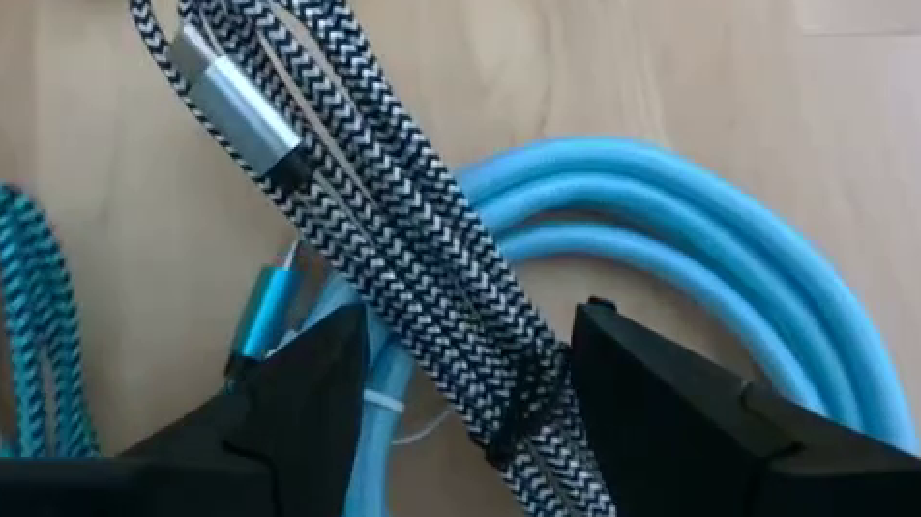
need to line the fingers up with the silver USB plug at (237, 113), which way, left or right? Left
How far do I shift left or right to line up with the light blue coil at (711, 256) in centimetres? Right: 5.3 cm
I need the approach-axis distance from the fingertips to the light blue coil at (711, 256). (in centimetres) Roughly 2.2 cm
